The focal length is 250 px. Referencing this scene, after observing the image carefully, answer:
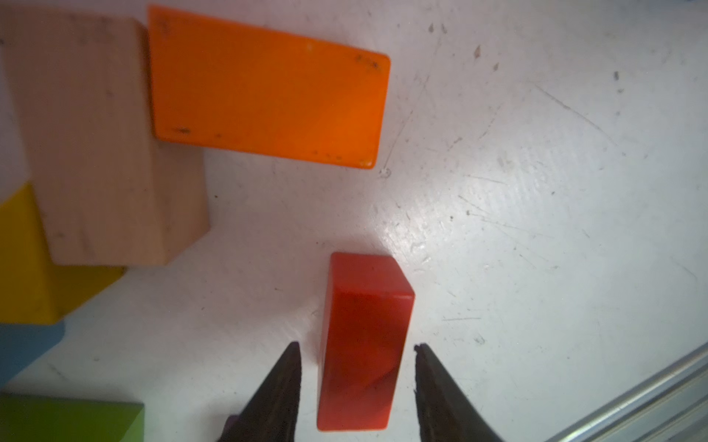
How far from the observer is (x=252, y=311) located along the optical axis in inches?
4.42

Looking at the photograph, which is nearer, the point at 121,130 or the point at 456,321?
the point at 121,130

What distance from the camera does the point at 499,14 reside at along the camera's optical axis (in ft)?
0.309

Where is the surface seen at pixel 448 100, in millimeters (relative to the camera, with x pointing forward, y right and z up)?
(100, 38, 44)

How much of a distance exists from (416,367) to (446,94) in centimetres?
9.9

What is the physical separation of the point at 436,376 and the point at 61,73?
12.2cm

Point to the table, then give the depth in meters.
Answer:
(536, 191), 0.116 meters

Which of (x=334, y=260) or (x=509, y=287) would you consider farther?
(x=509, y=287)

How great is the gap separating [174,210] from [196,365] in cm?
8.1

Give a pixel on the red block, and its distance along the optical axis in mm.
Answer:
(364, 302), 83 mm

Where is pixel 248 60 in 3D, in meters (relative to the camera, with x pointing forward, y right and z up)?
(0.062, -0.027, 0.037)

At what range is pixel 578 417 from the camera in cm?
16.5

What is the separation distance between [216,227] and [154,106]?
49mm

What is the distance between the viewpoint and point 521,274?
5.01 inches

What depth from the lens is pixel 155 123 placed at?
63mm

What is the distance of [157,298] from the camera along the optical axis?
0.105 m

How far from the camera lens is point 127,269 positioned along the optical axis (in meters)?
0.100

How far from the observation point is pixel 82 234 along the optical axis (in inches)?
2.67

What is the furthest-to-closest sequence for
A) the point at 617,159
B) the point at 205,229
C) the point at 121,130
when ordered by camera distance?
the point at 617,159, the point at 205,229, the point at 121,130
